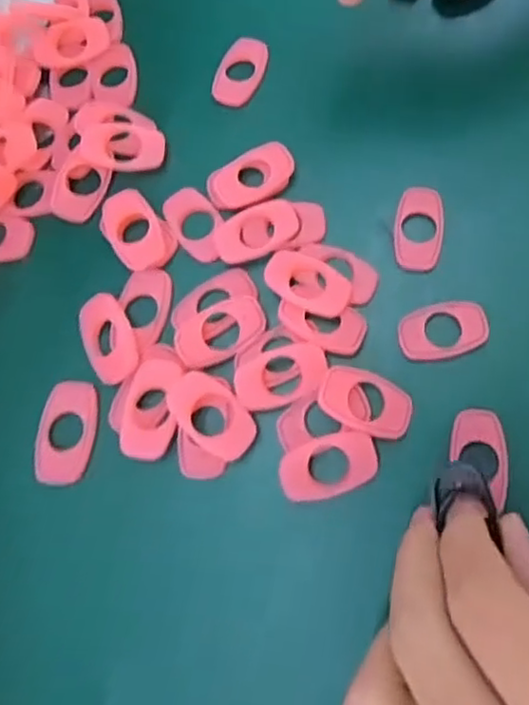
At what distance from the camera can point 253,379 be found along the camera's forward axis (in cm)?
24.2

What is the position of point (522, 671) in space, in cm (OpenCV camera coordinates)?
(5.7, 6.5, 15.9)

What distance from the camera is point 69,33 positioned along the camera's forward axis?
0.282 meters

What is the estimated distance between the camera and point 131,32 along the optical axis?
0.320 metres

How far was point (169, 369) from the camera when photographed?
9.71 inches

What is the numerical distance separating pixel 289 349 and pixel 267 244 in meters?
0.041

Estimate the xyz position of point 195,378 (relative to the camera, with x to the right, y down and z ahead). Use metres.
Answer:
(-0.022, 0.005, 0.243)

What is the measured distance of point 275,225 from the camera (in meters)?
0.254

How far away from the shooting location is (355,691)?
0.185 meters

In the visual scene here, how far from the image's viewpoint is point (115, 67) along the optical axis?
0.284m

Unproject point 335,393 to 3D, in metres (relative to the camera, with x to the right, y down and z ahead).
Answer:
(0.025, 0.011, 0.234)

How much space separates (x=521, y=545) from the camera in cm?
19.6

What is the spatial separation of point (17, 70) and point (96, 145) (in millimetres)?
59

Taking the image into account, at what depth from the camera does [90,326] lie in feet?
0.841

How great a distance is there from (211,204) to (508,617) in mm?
172
